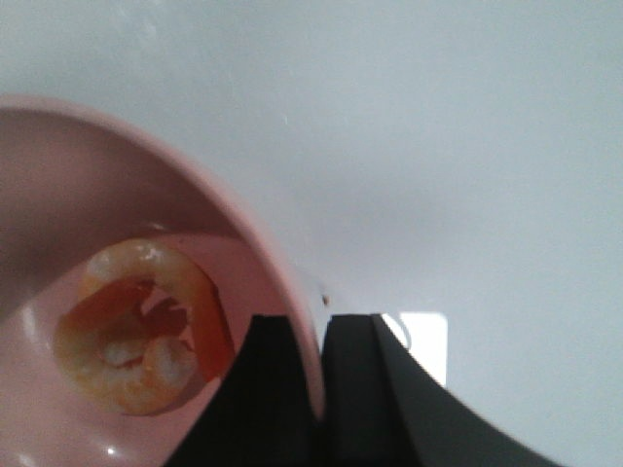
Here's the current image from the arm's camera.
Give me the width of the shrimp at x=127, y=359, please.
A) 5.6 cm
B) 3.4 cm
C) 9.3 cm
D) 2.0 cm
A
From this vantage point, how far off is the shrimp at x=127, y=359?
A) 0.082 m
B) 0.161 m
B
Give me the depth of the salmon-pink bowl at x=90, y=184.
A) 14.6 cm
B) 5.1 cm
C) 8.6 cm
A
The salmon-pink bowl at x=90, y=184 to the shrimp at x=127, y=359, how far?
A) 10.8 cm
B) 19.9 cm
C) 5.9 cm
C
